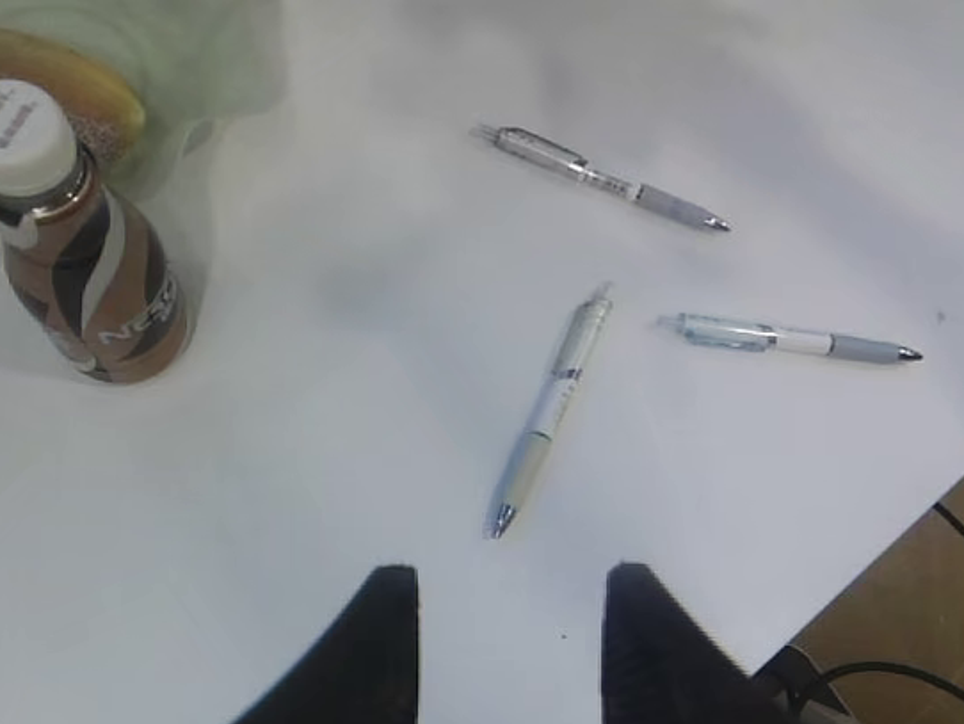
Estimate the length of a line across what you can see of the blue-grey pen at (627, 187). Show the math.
Actual span ≈ 15.1 cm
Endpoints: (478, 126), (730, 229)
Span in pixels = √((730 - 478)² + (229 - 126)²) = 272 px
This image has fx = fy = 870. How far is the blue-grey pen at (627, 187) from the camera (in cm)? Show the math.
Depth = focal length · actual span / span in pixels = 870 · 15.1 / 272 = 48.3 cm
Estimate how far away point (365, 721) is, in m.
0.082
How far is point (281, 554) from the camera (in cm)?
39.8
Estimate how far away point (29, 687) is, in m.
0.365
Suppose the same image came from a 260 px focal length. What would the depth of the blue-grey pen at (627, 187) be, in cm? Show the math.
Depth = focal length · actual span / span in pixels = 260 · 15.1 / 272 = 14.4 cm
